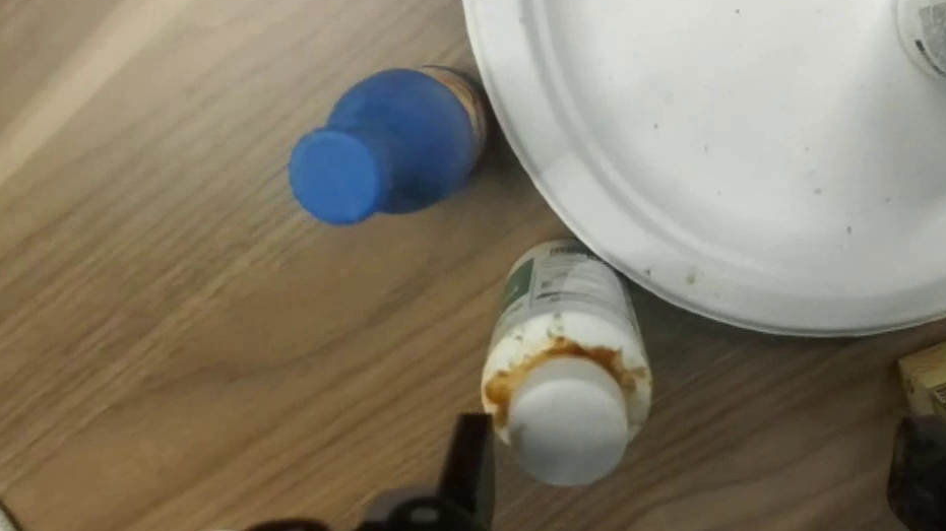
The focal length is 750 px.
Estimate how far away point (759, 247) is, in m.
0.232
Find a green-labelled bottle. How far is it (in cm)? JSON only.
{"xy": [567, 364], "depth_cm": 16.2}
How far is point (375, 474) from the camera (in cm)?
27.4
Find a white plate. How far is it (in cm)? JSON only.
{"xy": [765, 192], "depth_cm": 23.3}
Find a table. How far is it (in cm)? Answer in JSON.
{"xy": [207, 375], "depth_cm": 26.1}
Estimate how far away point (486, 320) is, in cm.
25.2
